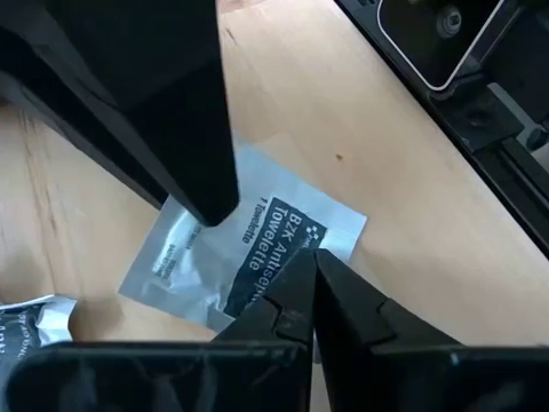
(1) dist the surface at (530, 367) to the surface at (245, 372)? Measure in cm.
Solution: 2.7 centimetres
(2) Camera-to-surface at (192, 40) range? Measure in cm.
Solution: 6.7 centimetres.
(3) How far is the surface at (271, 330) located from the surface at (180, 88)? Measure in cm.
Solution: Best guess: 4.7 centimetres.
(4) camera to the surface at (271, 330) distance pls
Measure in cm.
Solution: About 6.2 centimetres.
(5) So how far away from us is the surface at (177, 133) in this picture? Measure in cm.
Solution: It's about 7.4 centimetres away.
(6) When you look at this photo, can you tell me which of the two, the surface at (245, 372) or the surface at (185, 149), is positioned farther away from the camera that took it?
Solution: My answer is the surface at (185, 149).
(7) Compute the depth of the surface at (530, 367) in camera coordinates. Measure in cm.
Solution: The surface at (530, 367) sits about 3.4 centimetres away.
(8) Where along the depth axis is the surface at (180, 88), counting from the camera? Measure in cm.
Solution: Close to 7.0 centimetres.
